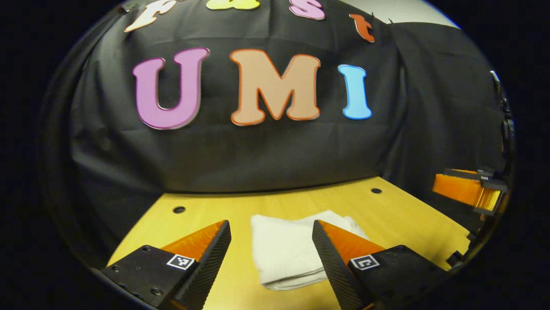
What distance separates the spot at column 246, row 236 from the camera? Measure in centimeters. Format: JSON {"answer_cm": 43.3}
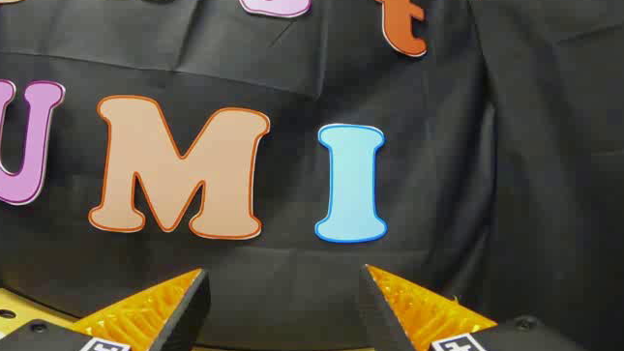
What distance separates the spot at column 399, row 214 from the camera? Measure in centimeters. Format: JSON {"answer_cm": 73.5}
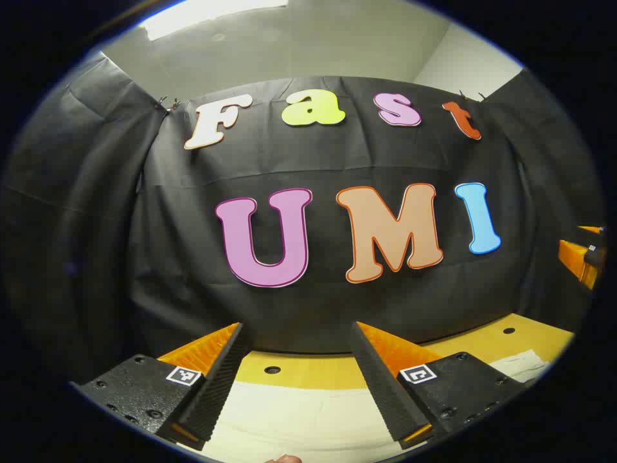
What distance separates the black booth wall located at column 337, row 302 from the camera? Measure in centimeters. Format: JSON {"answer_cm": 60.7}
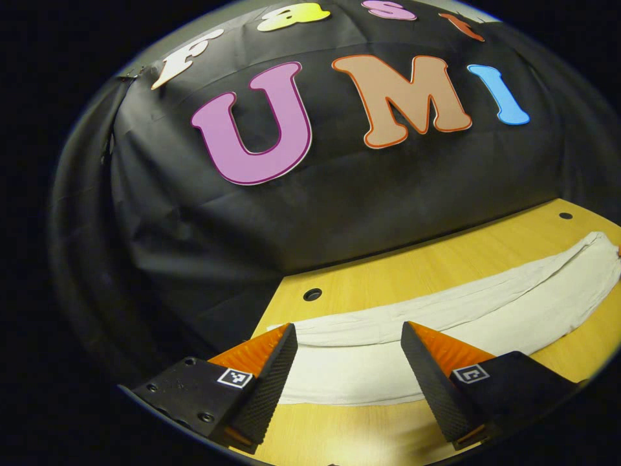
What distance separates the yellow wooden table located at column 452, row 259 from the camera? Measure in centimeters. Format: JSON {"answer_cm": 42.6}
